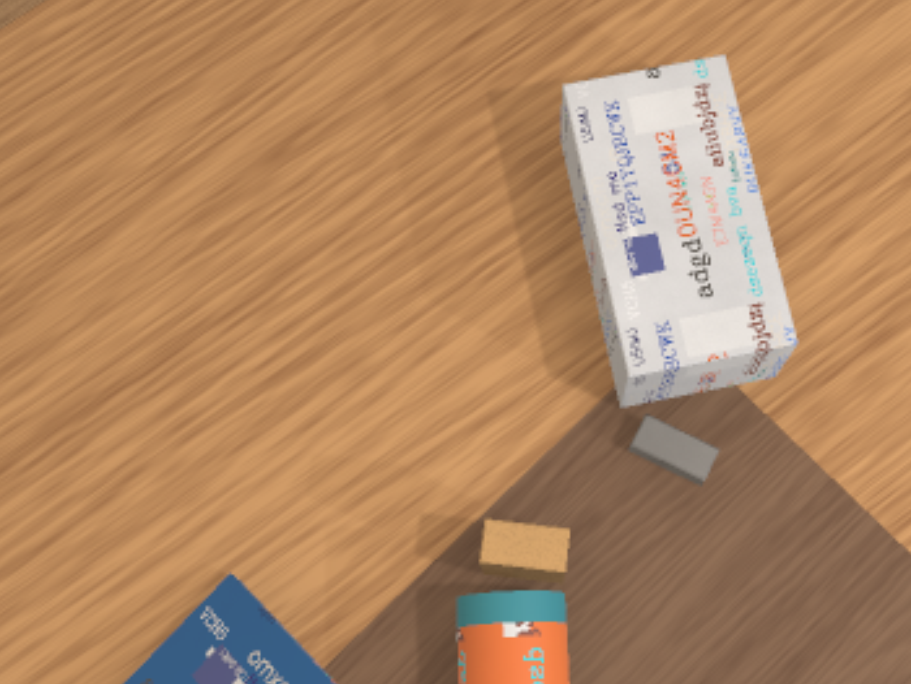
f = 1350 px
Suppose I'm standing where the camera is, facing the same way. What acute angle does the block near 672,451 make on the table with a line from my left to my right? Approx. 27 deg
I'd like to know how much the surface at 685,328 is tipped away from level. Approx. 0 deg
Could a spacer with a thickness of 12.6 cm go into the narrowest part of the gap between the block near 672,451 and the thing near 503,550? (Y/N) N
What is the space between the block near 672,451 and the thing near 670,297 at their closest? Approx. 0.9 cm
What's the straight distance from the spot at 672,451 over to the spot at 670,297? Approx. 8.4 cm
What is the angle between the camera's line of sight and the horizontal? Approx. 74 deg
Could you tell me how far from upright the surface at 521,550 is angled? Approx. 89 deg
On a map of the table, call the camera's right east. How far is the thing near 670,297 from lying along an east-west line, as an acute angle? Approx. 79 deg
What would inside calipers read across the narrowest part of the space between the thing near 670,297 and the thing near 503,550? Approx. 7.8 cm
